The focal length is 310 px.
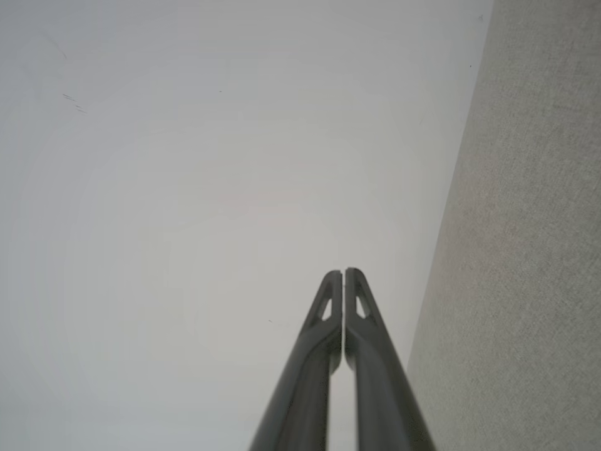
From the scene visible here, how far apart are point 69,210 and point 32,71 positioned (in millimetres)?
233

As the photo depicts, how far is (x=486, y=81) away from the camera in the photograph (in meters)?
0.29

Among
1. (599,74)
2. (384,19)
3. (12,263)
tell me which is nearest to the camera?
(599,74)

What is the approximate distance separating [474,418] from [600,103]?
11.28 inches

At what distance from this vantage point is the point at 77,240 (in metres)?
0.62

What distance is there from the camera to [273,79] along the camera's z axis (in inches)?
19.32

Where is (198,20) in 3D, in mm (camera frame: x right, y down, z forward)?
(-151, -303, 470)

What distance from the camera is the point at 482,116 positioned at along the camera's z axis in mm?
292

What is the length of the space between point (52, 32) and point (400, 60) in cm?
53.0

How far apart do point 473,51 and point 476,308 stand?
16.09 inches

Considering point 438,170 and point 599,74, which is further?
point 438,170

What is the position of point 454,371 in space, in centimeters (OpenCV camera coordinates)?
(17.4, 16.6, 32.9)

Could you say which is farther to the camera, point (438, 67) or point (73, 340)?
point (73, 340)

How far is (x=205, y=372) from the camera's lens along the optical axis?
29.80 inches

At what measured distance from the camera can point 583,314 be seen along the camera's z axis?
0.15 meters

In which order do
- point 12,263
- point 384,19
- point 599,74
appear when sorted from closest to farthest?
point 599,74 < point 384,19 < point 12,263

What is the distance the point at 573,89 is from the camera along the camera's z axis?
0.16 meters

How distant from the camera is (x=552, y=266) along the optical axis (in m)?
0.18

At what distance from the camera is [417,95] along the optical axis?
19.03 inches

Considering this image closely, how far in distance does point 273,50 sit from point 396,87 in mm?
201

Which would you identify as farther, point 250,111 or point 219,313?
point 219,313

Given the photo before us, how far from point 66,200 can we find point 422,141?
2.110ft

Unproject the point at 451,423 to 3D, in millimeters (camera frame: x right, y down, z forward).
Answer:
(174, 230, 335)
